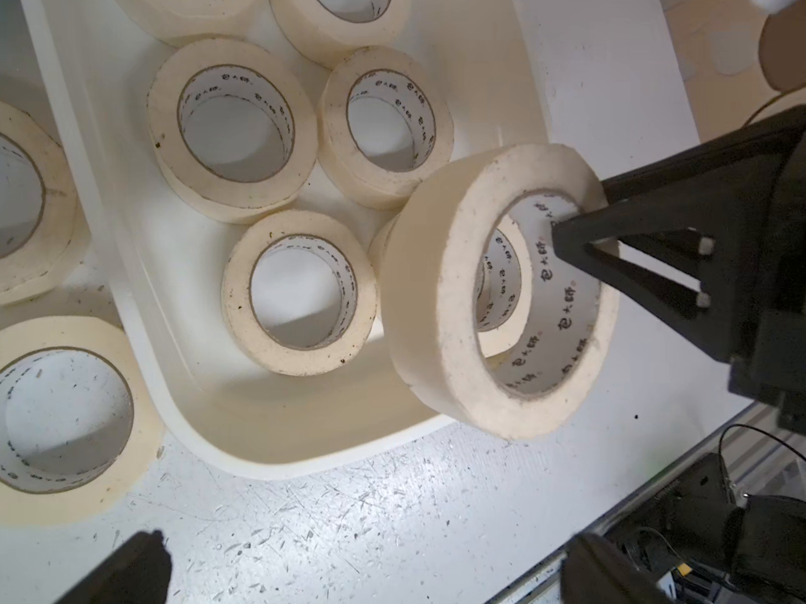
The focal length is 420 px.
If the outer roll at (383,75) tows the art tape roll at (534,182) behind it, which way is the pair heading in the image, left or right?
A) right B) left
Answer: B
Is the claim 'the outer roll at (383,75) is nearer the camera than the art tape roll at (534,182)' true?
A) yes B) no
Answer: B
Does a push to the left in the image carry the outer roll at (383,75) away from or toward the art tape roll at (534,182)?
A) away from B) toward
Answer: A
